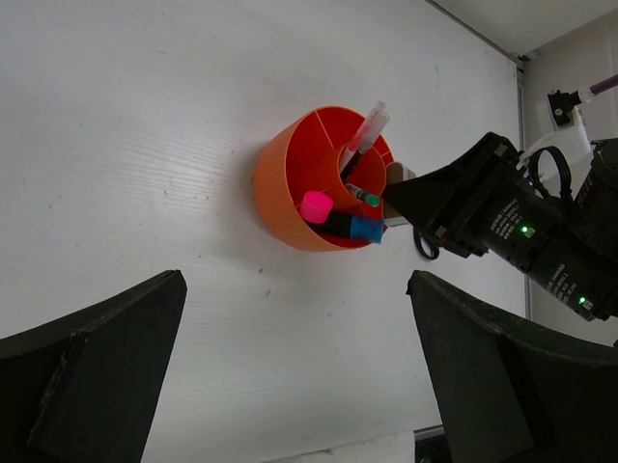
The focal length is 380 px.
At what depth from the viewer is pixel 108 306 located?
0.103m

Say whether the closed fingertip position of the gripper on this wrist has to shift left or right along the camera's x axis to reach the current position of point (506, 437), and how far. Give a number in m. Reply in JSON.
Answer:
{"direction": "right", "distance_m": 0.047}

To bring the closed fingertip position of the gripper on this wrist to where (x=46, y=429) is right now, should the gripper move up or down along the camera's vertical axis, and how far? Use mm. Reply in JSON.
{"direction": "down", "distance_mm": 21}

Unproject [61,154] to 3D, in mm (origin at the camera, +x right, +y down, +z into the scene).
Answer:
(-220, -72, 329)

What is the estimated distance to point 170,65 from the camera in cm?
39.0

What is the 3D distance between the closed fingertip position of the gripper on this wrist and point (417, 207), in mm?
227

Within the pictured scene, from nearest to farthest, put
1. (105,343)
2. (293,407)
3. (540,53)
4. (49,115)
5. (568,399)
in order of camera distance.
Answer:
(568,399)
(105,343)
(49,115)
(293,407)
(540,53)

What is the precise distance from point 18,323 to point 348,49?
49.9 centimetres

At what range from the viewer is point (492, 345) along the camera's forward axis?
8.4 cm

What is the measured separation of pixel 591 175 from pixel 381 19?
1.514ft

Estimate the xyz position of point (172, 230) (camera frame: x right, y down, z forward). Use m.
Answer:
(-0.139, -0.007, 0.375)

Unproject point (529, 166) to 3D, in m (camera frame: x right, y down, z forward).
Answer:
(0.173, -0.056, 0.298)

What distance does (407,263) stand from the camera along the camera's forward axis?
557mm

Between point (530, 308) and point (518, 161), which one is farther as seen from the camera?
point (530, 308)

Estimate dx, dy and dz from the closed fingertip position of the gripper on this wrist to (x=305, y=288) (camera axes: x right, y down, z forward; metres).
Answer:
(-0.002, 0.046, 0.306)

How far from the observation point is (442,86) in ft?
2.135

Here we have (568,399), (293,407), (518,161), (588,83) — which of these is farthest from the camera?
(588,83)

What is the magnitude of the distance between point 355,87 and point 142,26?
281 millimetres

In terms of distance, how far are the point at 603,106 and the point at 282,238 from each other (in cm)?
74.0

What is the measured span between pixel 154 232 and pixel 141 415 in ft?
0.916

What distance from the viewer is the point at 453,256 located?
0.619 metres

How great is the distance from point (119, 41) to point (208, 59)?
89mm

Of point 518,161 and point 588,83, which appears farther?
point 588,83

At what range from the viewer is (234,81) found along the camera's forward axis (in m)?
0.428

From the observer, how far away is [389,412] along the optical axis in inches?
20.11

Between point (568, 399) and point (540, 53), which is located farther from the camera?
point (540, 53)

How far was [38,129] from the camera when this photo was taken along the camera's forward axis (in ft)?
1.053
